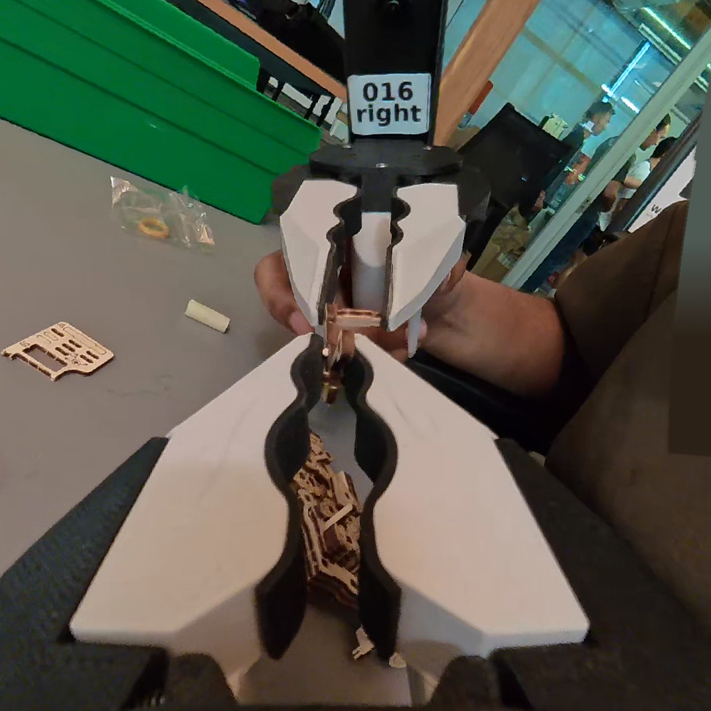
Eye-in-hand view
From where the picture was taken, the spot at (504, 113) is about 2387 mm away.
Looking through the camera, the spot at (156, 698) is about 57 mm away.
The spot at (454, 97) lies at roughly 2586 mm from the camera.
